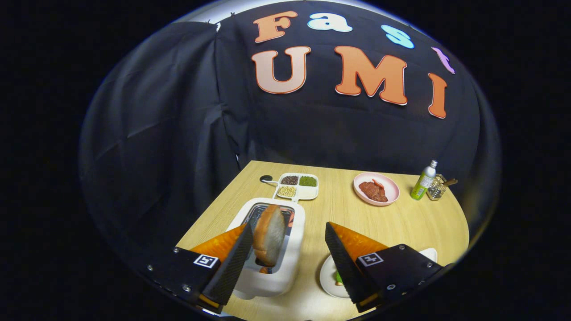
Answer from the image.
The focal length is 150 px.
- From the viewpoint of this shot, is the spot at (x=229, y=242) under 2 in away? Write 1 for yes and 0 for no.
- 0
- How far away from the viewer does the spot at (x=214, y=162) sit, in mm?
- ~890 mm
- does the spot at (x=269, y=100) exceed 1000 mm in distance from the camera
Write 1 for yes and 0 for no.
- 0
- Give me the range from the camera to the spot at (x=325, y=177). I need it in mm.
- ~628 mm
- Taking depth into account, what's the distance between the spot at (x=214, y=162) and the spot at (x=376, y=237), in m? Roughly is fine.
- ~0.98 m
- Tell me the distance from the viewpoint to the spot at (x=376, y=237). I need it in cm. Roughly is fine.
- ~33 cm
